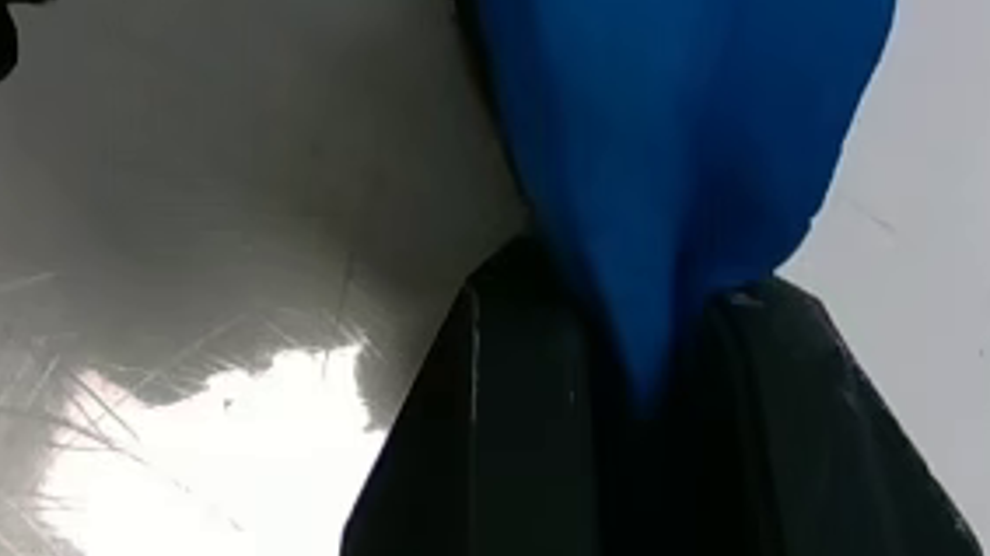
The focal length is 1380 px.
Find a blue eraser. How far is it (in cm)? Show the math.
Location: (680, 75)
Opposite edges: (508, 156), (871, 65)
Size in pixels = √((871 − 508)² + (156 − 65)²) = 374 px
True size ≈ 3.2 cm
Distance = focal length × true size / size in pixels = 1380 × 3.2 / 374 = 11.8 cm
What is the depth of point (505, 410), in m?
0.093
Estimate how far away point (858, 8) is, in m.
0.115
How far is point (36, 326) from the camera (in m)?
0.116
